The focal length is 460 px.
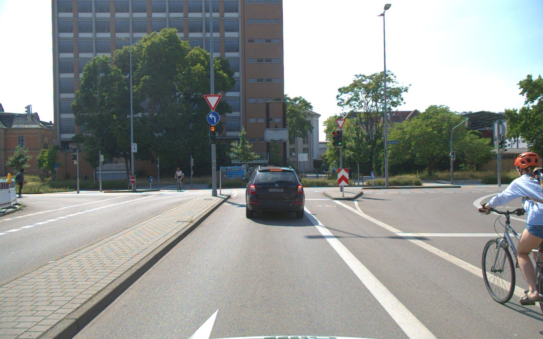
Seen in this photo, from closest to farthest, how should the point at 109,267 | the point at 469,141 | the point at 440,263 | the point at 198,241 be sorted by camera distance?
the point at 109,267 → the point at 440,263 → the point at 198,241 → the point at 469,141

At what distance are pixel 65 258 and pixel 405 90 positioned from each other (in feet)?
245

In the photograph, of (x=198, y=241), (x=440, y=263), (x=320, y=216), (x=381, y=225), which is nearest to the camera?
(x=440, y=263)

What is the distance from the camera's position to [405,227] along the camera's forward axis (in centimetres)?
1161

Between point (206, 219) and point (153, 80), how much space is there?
160 ft

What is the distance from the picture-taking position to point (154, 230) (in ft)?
32.1

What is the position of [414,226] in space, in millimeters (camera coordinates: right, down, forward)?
(3520, 1461, 11619)

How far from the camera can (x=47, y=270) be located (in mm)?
6022

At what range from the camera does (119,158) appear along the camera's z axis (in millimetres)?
64552

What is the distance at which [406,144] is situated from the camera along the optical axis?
171ft

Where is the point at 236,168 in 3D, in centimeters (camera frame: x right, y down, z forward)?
(-508, 20, 5885)

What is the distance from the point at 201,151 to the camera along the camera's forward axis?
60.7 metres

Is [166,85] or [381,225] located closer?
[381,225]

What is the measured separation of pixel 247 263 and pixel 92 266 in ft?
7.45

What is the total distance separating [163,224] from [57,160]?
6490 cm

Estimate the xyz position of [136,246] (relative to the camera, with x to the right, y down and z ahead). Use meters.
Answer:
(-2.37, 1.29, 7.77)

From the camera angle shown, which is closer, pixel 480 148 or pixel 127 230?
pixel 127 230

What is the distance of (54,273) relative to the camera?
5.85 m

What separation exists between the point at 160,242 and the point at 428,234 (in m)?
5.97

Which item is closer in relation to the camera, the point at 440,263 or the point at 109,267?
the point at 109,267

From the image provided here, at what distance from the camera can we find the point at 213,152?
6110cm

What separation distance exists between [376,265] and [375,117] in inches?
2746

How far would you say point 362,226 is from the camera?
1171 centimetres
